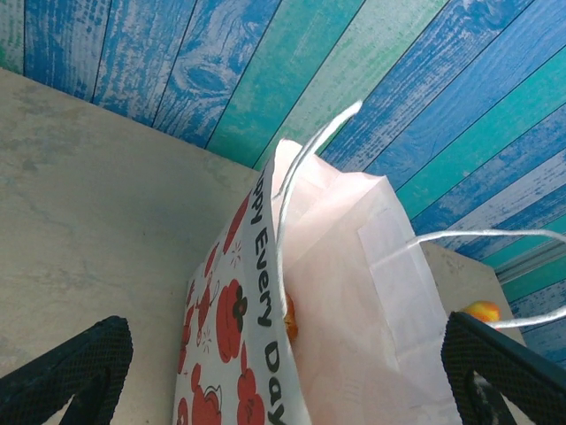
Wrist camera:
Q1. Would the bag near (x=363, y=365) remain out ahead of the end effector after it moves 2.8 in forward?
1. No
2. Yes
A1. 2. Yes

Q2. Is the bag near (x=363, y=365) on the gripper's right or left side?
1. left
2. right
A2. 2. right

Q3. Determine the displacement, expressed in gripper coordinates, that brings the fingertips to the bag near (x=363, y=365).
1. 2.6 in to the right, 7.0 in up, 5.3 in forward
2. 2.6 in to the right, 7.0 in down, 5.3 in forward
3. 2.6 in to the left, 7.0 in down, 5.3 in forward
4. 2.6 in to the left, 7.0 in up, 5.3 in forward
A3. 2. 2.6 in to the right, 7.0 in down, 5.3 in forward

